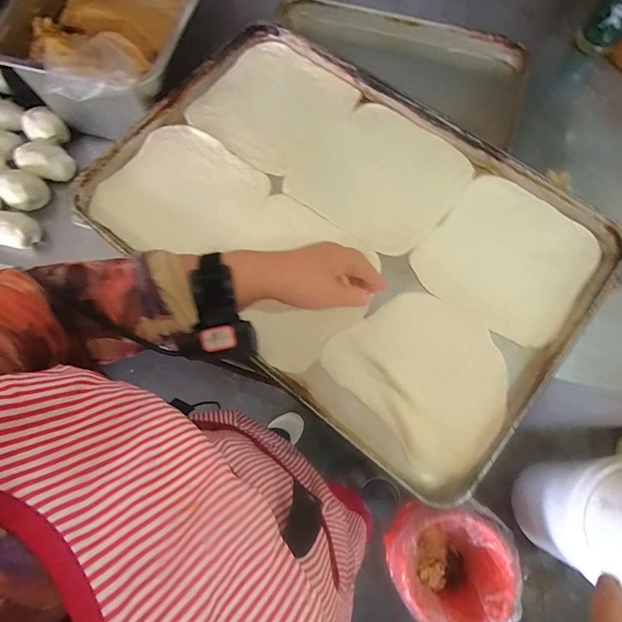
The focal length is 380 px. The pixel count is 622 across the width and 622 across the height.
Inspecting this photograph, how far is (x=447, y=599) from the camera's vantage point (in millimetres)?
983

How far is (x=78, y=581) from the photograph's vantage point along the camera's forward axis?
15.5 centimetres

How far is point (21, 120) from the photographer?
2.089 feet

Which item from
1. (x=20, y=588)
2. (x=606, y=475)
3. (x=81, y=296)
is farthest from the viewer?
(x=606, y=475)

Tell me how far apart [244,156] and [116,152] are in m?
0.168

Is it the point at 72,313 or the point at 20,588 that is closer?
the point at 20,588

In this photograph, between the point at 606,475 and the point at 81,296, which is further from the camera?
the point at 606,475

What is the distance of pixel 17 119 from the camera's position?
2.103ft

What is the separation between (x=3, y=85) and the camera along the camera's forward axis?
2.047 ft

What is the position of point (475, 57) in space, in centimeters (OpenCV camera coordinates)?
(26.4, -40.6, 63.0)

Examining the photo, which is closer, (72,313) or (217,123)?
(72,313)

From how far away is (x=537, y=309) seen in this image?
17.80 inches

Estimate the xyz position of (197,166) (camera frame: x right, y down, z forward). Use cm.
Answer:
(-15.3, -19.3, 52.4)

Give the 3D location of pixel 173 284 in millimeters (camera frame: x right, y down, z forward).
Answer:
(-116, -22, 325)

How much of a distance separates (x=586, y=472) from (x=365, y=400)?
0.798 metres

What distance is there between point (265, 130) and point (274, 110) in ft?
0.112

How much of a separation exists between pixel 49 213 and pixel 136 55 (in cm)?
28.3

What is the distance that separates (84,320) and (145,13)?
0.620m

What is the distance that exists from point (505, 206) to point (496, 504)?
1074mm

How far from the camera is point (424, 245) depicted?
48.7 centimetres

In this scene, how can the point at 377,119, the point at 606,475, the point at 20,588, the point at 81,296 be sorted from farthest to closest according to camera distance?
the point at 606,475
the point at 377,119
the point at 81,296
the point at 20,588

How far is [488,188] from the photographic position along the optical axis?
50.7 cm

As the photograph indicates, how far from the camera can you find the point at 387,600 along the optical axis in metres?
1.040
